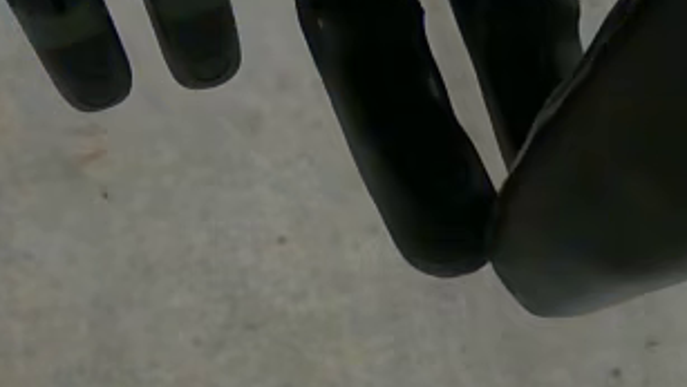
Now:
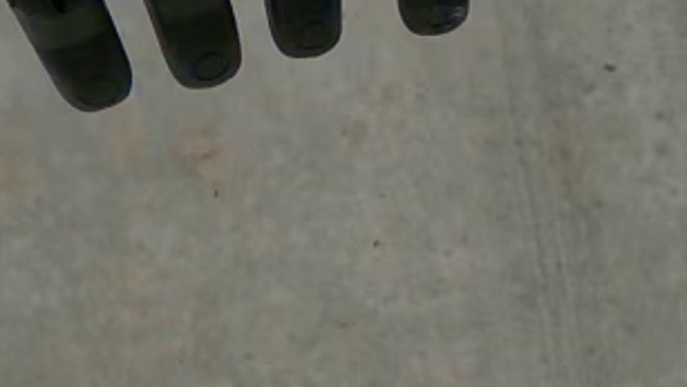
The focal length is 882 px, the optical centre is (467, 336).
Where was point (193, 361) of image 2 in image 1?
[92, 373]
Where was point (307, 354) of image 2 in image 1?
[214, 359]
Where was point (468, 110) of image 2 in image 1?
hidden
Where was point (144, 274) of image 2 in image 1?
[33, 284]
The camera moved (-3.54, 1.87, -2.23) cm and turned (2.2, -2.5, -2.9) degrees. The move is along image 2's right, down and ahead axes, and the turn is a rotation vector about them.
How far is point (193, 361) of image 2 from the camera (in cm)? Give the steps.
In image 1: (92, 373)
Lens distortion: small
Corrected for the turn = (92, 373) rotated by (-2.2, 2.5, 2.9) degrees = (134, 388)
Disparity in x = 134 - 193 = -59 px
Pixels from centre = 134 - 467 = -333 px
Depth = (focal length * move right - pixels from centre * move ahead) / disparity = (882 * (-3.54) - (-333) * (-2.23)) / (-59) = (-3122.28 - 742.59) / (-59) = -3864.87 / (-59) = 65.5 cm
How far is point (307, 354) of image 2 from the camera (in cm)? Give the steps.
In image 1: (214, 359)
Lens distortion: small
Corrected for the turn = (214, 359) rotated by (-2.2, 2.5, 2.9) degrees = (253, 381)
Disparity in x = 253 - 307 = -54 px
Pixels from centre = 253 - 467 = -214 px
Depth = (focal length * move right - pixels from centre * move ahead) / disparity = (882 * (-3.54) - (-214) * (-2.23)) / (-54) = (-3122.28 - 477.22) / (-54) = -3599.5 / (-54) = 66.7 cm
